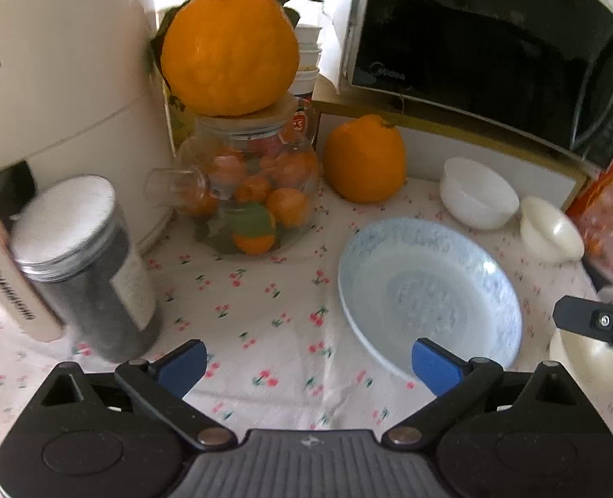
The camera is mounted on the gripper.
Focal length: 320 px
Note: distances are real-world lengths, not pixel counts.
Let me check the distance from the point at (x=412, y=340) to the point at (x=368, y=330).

approx. 3.9 centimetres

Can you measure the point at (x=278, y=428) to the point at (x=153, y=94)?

approx. 25.9 centimetres

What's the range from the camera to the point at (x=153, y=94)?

approx. 21.0 centimetres

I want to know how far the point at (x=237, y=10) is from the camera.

approx. 15.1 centimetres

